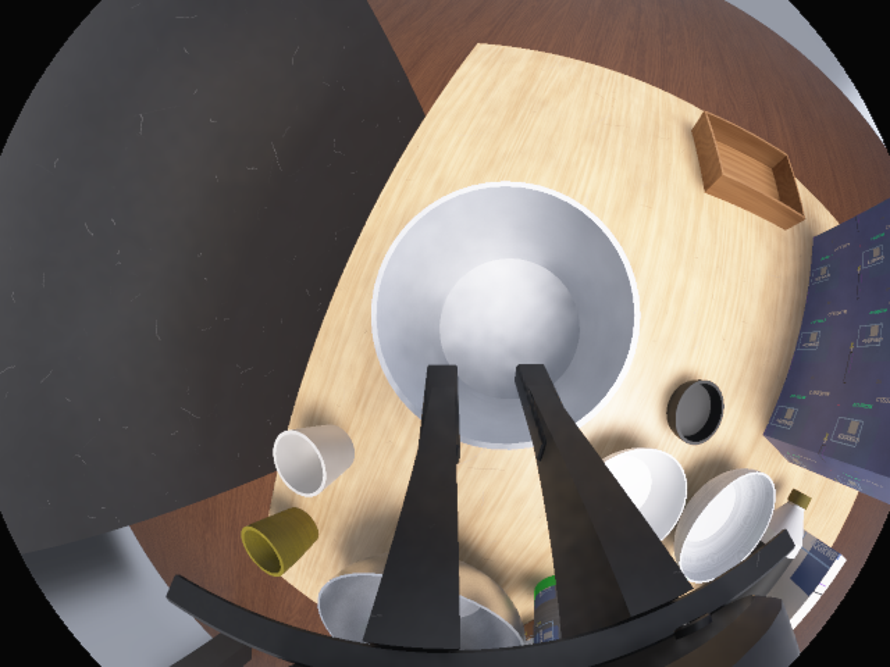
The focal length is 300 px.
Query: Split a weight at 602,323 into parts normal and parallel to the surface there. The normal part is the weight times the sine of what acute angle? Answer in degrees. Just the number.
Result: 2
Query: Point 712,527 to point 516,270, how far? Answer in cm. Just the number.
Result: 31.6
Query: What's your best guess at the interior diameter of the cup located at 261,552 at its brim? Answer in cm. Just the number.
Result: 5.2
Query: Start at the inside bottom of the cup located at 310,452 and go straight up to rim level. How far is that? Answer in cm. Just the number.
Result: 5.1
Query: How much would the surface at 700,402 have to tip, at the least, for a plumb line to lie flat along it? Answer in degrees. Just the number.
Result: 90
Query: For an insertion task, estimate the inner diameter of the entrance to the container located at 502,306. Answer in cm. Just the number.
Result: 11.7
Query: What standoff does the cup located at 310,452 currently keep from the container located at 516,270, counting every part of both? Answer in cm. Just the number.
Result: 10.6
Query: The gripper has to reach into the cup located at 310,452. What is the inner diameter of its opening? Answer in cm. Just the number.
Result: 5.3
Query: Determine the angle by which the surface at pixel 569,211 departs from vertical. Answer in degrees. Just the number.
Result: 1
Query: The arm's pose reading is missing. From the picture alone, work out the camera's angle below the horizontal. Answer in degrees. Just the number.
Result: 76
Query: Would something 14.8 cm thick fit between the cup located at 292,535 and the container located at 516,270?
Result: yes
